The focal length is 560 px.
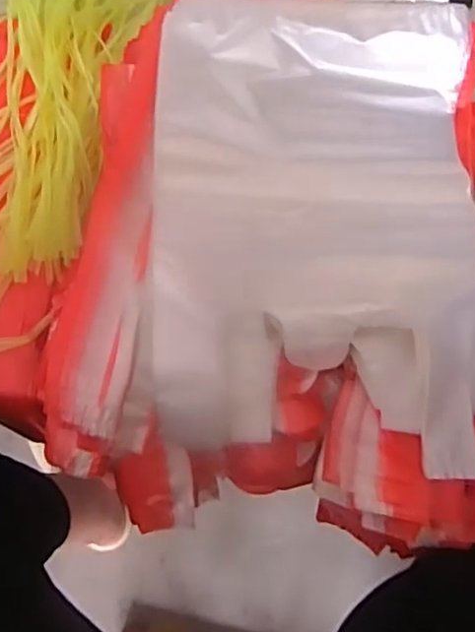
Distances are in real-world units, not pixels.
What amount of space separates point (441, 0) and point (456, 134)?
0.127m

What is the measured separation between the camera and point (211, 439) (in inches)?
19.67

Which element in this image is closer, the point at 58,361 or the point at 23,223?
the point at 58,361

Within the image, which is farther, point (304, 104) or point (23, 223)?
point (23, 223)

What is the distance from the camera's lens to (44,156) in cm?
58.3

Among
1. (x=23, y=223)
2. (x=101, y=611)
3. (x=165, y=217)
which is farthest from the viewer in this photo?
(x=101, y=611)

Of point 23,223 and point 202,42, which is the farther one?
point 23,223

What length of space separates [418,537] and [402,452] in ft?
0.264

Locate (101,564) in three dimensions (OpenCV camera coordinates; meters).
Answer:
(-0.209, 0.363, 0.907)

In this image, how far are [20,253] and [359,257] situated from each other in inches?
13.22

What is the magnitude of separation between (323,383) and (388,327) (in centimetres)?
7.1

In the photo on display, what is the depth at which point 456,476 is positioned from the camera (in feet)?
1.596

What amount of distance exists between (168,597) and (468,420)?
631 mm

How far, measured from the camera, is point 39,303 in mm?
573

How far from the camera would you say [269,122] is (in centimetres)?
50.3

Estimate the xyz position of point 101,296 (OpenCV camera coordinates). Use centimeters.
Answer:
(-12.0, -1.8, 48.9)

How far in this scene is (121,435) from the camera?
0.502m

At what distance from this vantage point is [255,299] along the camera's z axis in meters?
0.485

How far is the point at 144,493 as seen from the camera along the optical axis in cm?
52.7

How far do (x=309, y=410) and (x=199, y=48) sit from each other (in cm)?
34.1

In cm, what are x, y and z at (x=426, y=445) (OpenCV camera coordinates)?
(14.7, 9.7, 48.9)

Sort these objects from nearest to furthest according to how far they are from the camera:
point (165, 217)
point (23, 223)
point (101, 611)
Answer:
1. point (165, 217)
2. point (23, 223)
3. point (101, 611)
